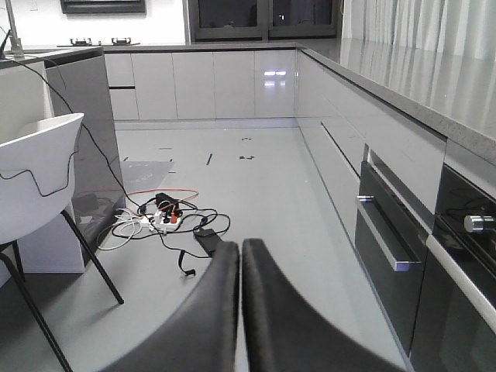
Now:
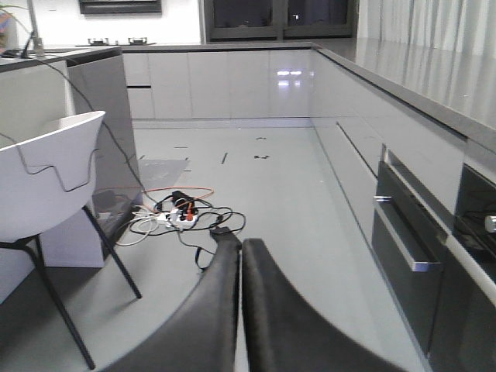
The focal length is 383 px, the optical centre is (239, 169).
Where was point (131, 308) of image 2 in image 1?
[113, 314]
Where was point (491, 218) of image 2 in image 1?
[470, 218]
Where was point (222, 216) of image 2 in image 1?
[206, 218]
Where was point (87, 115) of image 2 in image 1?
[66, 117]
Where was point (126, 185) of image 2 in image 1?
[108, 188]
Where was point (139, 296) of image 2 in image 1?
[121, 301]
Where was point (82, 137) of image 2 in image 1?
[60, 140]
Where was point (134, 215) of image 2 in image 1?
[117, 219]
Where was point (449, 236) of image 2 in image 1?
[429, 236]
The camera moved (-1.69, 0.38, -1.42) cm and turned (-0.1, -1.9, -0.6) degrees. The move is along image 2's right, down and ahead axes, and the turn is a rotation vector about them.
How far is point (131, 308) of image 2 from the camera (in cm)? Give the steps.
Match in image 1: (113, 314)
Lens distortion: small
Corrected for the turn = (113, 314) rotated by (0.1, 1.9, 0.6) degrees = (126, 310)
Disparity in x = 126 - 131 = -5 px, too small to triangulate
Depth by eye ≈ 147.9 cm
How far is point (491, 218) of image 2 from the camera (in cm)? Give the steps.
Match in image 1: (470, 218)
Lens distortion: small
Corrected for the turn = (470, 218) rotated by (0.1, 1.9, 0.6) degrees = (487, 221)
Disparity in x = 487 - 491 = -4 px, too small to triangulate
Depth by eye ≈ 72.4 cm
